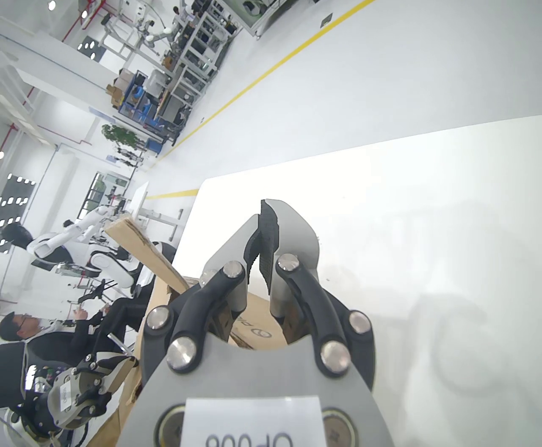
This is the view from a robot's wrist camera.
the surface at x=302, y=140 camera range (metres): 1.41
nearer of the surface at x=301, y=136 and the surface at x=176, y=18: surface at x=301, y=136
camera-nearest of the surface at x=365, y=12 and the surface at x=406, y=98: surface at x=406, y=98
